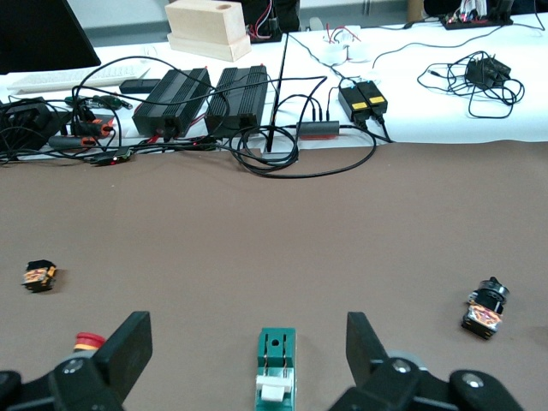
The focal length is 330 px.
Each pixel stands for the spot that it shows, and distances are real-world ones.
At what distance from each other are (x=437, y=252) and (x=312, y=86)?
1.910 feet

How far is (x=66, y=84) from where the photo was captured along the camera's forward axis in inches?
40.21

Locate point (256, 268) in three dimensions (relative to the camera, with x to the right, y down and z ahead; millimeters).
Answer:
(-31, 92, 518)

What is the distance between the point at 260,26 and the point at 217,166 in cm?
70.3

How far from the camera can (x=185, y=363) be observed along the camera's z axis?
1.415ft

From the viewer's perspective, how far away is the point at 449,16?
3.619 feet

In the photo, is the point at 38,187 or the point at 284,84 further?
the point at 284,84

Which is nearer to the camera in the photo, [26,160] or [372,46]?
[26,160]

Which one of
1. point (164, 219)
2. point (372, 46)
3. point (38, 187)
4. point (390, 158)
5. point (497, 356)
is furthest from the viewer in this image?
point (372, 46)

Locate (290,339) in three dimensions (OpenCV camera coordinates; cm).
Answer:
(1.7, 15.4, 39.0)

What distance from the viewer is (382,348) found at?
0.119 meters

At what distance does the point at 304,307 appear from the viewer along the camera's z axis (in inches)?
18.34

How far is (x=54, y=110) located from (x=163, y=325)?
0.770 metres

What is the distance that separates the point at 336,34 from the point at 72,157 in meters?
0.865

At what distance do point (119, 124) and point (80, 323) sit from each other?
50.9cm

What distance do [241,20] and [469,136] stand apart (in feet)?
2.511

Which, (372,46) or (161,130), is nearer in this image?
(161,130)

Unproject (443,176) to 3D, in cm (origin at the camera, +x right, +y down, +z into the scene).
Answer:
(30.7, -6.0, 60.8)

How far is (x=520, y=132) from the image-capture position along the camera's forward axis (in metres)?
0.684

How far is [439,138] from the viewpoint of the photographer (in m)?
0.694

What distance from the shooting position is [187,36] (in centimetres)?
110.5

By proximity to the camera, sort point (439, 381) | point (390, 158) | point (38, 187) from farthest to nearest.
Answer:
1. point (38, 187)
2. point (390, 158)
3. point (439, 381)

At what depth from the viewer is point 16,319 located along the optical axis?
1.640 ft
